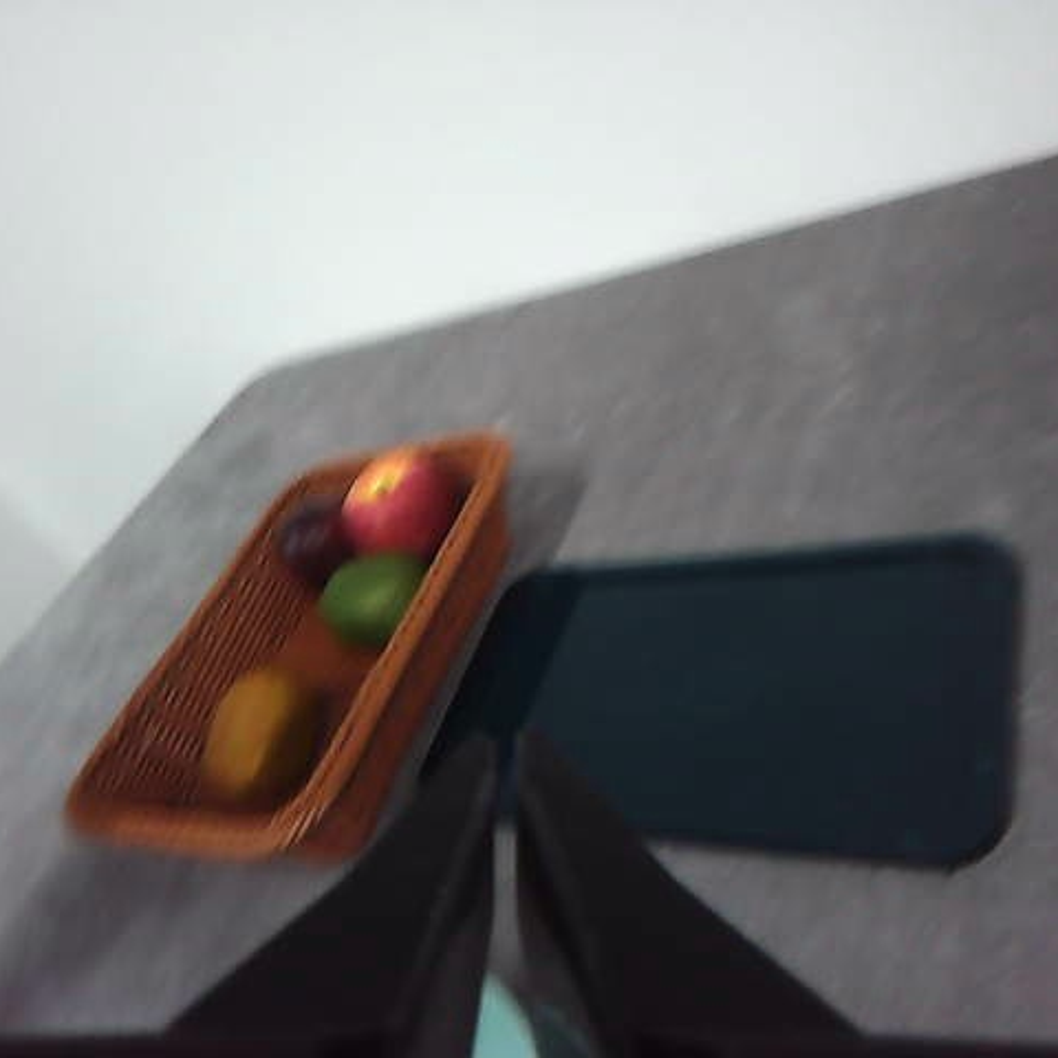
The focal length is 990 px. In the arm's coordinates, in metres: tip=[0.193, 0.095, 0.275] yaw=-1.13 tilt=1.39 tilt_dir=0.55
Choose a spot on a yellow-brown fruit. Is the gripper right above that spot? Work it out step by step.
Yellow-brown fruit: pixel (265, 735)
Spot straight below the gripper: below the picture
Gap right in the picture ≈ -0.245 m
Gap up in the picture ≈ 0.285 m
Picture right, in the arm's axes = (cos(yaw), sin(yaw)) = (cos(-1.13), sin(-1.13)) = (0.427, -0.904)
Picture up, in the arm's axes = (-sin(yaw), cos(yaw)) = (0.904, 0.427)
Move = gap right * picture right + gap up * picture up = -0.245 * (0.427, -0.904) + 0.285 * (0.904, 0.427) = (0.153, 0.343) m
Target = tip + move = (0.193, 0.095) + (0.153, 0.343) = (0.346, 0.438) m
Length of the move = sqrt(0.153^2 + 0.343^2) = 0.376 m
Lined up (within 0.02 m)? 0.376 >= 0.02, so no
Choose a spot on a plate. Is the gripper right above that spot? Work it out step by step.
Plate: pixel (770, 695)
Spot straight below the gripper: below the picture
Gap right in the picture ≈ -0.001 m
Gap up in the picture ≈ 0.239 m
Picture right, in the arm's axes = (cos(yaw), sin(yaw)) = (cos(-1.13), sin(-1.13)) = (0.427, -0.904)
Picture up, in the arm's axes = (-sin(yaw), cos(yaw)) = (0.904, 0.427)
Move = gap right * picture right + gap up * picture up = -0.001 * (0.427, -0.904) + 0.239 * (0.904, 0.427) = (0.216, 0.103) m
Target = tip + move = (0.193, 0.095) + (0.216, 0.103) = (0.409, 0.198) m
Length of the move = sqrt(0.216^2 + 0.103^2) = 0.239 m
Lined up (within 0.02 m)? 0.239 >= 0.02, so no
